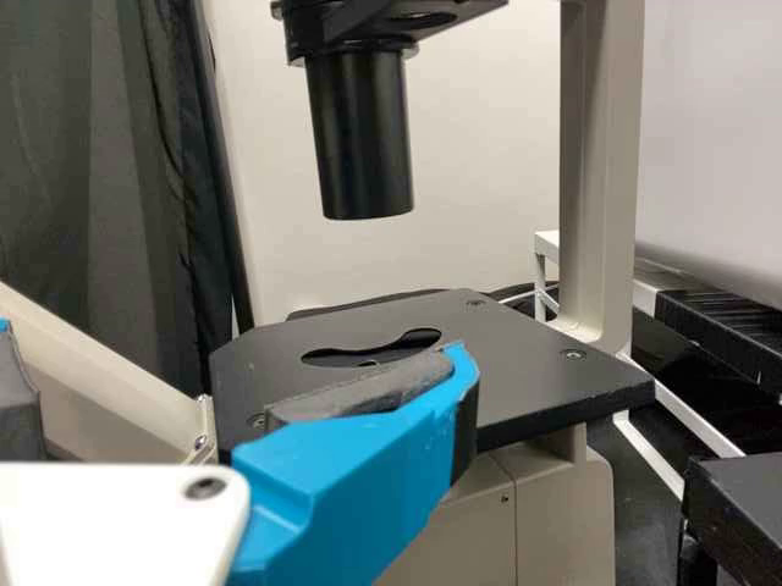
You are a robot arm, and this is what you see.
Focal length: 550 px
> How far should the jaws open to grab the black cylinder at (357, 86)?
Roughly 4.1 cm.
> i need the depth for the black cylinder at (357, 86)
Roughly 23.2 cm.
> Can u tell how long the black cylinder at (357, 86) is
Roughly 6.9 cm.
